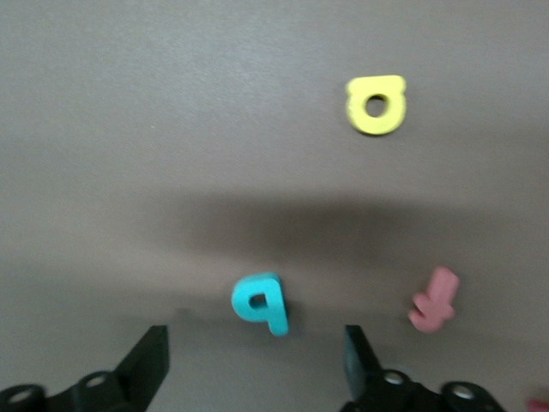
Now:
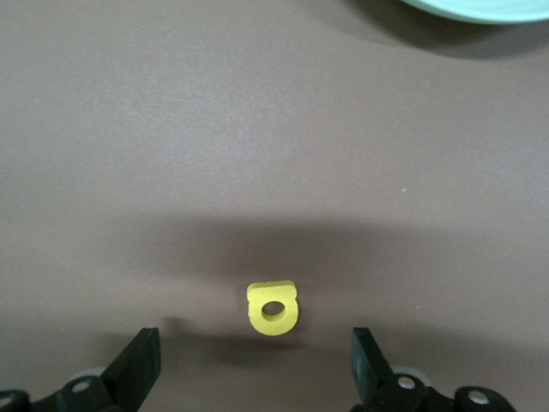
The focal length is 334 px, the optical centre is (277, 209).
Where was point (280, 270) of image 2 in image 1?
[385, 62]
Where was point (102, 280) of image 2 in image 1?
[192, 69]
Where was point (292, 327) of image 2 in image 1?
[393, 129]
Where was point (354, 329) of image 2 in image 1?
on the gripper
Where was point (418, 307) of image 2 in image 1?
[537, 111]
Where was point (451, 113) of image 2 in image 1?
out of view
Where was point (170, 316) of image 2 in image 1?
[262, 112]
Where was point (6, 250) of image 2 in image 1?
[94, 33]
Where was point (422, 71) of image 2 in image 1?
out of view
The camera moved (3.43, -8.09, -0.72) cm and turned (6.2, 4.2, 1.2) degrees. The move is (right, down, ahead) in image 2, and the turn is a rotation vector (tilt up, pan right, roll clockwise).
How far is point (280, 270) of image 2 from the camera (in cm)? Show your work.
Match in image 1: (385, 62)
Lens distortion: small
With the camera's turn undone = (385, 62) rotated by (-6.2, -4.2, -1.2) degrees = (352, 104)
Parallax in y = 104 - 270 = -166 px
Pixels from centre = 104 - 209 = -105 px
Depth = (focal length * move down - pixels from centre * move ahead) / parallax = (334 * (-8.09) - (-105) * (-0.72)) / (-166) = (-2702.06 - 75.6) / (-166) = -2777.66 / (-166) = 16.7 cm
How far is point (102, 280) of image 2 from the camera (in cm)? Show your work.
Match in image 1: (192, 69)
Lens distortion: small
With the camera's turn undone = (192, 69) rotated by (-6.2, -4.2, -1.2) degrees = (167, 109)
Parallax in y = 109 - 280 = -171 px
Pixels from centre = 109 - 209 = -100 px
Depth = (focal length * move down - pixels from centre * move ahead) / parallax = (334 * (-8.09) - (-100) * (-0.72)) / (-171) = (-2702.06 - 72) / (-171) = -2774.06 / (-171) = 16.2 cm
